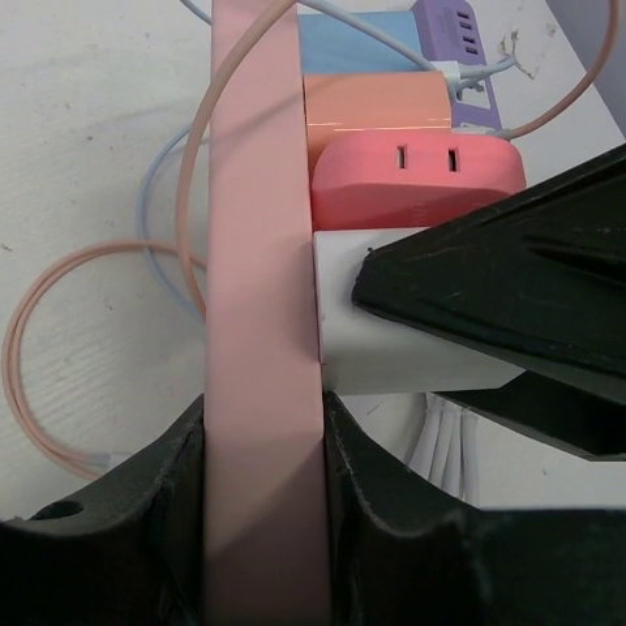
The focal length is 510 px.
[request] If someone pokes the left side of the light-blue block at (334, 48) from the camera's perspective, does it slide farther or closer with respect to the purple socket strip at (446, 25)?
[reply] closer
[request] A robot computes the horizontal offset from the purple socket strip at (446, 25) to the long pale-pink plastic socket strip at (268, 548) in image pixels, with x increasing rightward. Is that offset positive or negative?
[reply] negative
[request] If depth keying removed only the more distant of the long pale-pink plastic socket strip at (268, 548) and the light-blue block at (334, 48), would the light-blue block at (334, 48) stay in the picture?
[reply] no
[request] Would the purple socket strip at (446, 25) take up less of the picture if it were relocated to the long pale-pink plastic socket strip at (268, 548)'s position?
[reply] no
